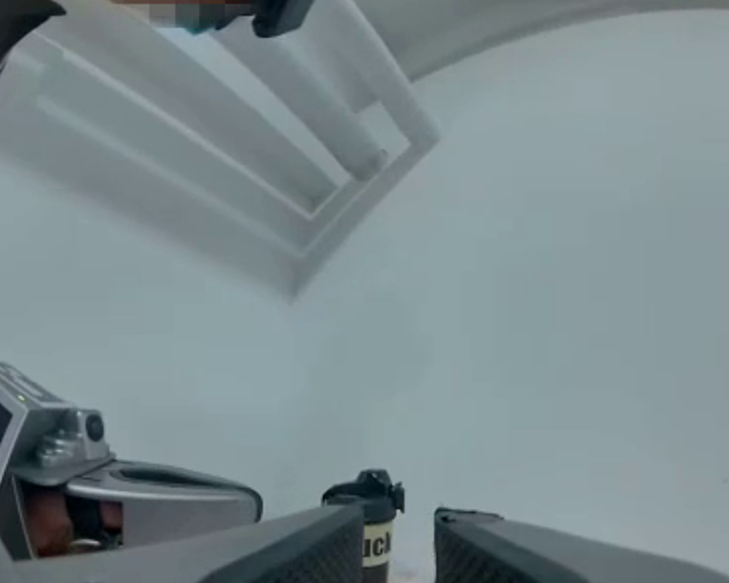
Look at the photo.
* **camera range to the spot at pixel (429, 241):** 75.6 centimetres.
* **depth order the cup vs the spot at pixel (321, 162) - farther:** The spot at pixel (321, 162).
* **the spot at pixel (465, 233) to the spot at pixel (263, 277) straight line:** 60.4 centimetres.
